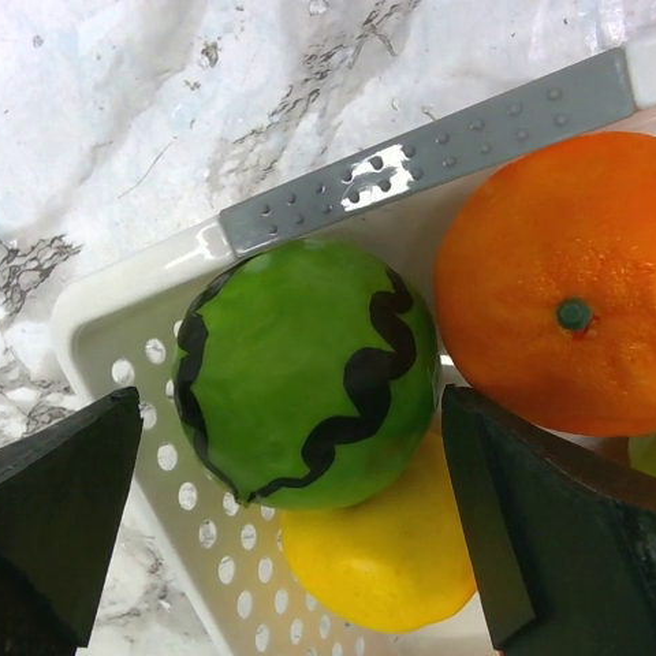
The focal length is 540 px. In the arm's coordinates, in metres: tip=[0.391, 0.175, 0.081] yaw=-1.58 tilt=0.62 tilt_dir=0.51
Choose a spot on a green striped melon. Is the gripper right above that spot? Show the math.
Green striped melon: pixel (304, 369)
Spot straight below the gripper: (293, 402)
Gap right in the image: about 0.009 m
Gap up in the image: about 0.016 m
Image right, in the arm's axes = (cos(yaw), sin(yaw)) = (cos(-1.58), sin(-1.58)) = (-0.009, -1.000)
Image up, in the arm's axes = (-sin(yaw), cos(yaw)) = (1.000, -0.009)
Move = gap right * image right + gap up * image up = 0.009 * (-0.009, -1.000) + 0.016 * (1.000, -0.009) = (0.016, -0.009) m
New position = tip + move = (0.391, 0.175) + (0.016, -0.009) = (0.407, 0.166) m
Distance to move = sqrt(0.016^2 + (-0.009)^2) = 0.018 m
Lined up (within 0.02 m)? 0.018 < 0.02, so yes
